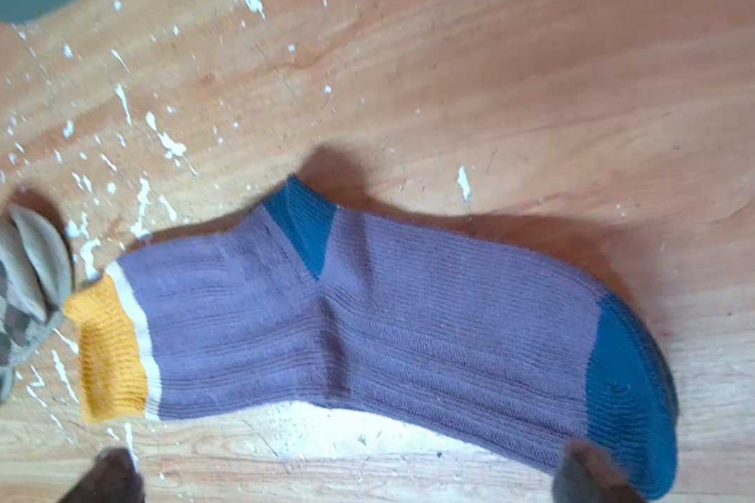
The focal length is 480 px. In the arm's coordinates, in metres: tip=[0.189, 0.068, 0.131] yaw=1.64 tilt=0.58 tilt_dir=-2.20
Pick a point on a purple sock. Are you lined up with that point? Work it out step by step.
Purple sock: at (330, 305)
Where the gripper would land: (469, 305)
Offset right in the picture ≈ -0.064 m
Offset up in the picture ≈ -0.009 m
Picture right, in the arm's axes = (cos(yaw), sin(yaw)) = (cos(1.64), sin(1.64)) = (-0.069, 0.998)
Picture up, in the arm's axes = (-sin(yaw), cos(yaw)) = (-0.998, -0.069)
Move = offset right × picture right + offset up × picture up = -0.064 × (-0.069, 0.998) + (-0.009) × (-0.998, -0.069) = (0.013, -0.063) m
New position = tip + move = (0.189, 0.068) + (0.013, -0.063) = (0.202, 0.005) m
Length of the move = √(0.013² + (-0.063)²) = 0.064 m
Lined up (within 0.02 m)? 0.064 ≥ 0.02, so no
